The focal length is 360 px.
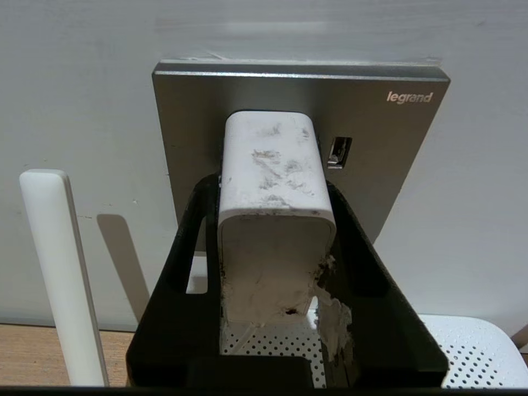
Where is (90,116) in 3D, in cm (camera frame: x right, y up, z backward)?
(-6.2, 2.9, -12.3)

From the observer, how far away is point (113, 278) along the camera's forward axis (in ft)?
0.642

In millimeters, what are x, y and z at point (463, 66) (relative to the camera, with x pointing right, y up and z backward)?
(60, 40, -114)

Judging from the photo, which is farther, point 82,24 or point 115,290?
point 115,290

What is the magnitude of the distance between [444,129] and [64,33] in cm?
12.8

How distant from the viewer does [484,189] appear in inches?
5.91

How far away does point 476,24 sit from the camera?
105mm

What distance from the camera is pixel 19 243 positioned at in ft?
0.570

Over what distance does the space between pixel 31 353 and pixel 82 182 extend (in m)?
0.147

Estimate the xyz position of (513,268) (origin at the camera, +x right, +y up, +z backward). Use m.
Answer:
(0.124, -0.035, -0.189)

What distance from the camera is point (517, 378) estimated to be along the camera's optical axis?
0.202 metres

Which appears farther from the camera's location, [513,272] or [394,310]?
[513,272]

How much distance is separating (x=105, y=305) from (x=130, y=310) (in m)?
0.016

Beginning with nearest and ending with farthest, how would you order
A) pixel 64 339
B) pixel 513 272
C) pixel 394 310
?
pixel 394 310, pixel 64 339, pixel 513 272

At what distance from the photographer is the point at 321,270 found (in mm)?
103

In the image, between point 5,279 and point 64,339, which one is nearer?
point 64,339

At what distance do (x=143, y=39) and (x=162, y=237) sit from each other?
9.5 cm

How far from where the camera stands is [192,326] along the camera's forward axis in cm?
7.1

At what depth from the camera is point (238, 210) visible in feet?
0.299

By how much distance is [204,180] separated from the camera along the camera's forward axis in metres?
0.120

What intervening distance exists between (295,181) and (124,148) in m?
0.072

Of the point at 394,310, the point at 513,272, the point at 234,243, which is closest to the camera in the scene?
the point at 394,310
